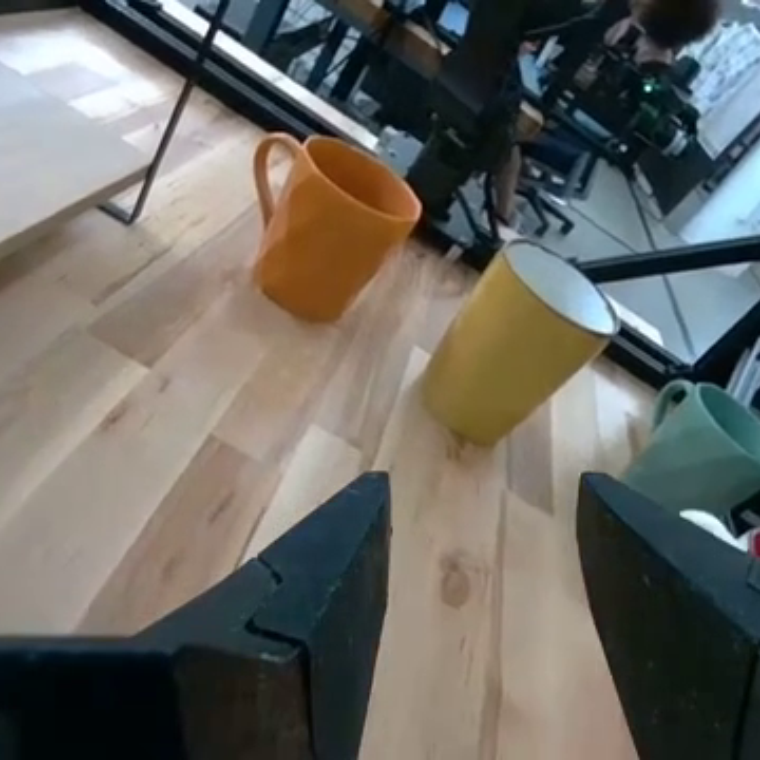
If you want to line up with the green mug at (710, 461), is it a left or a right move? Tell me briefly.

Easy: right.

left or right for the orange mug at (338, 220)
Tell me briefly.

Left.

The orange mug at (338, 220) — how far ahead of the fingertips along the approach axis (centimeters)? Tell me briefly.

33.5 centimetres forward.

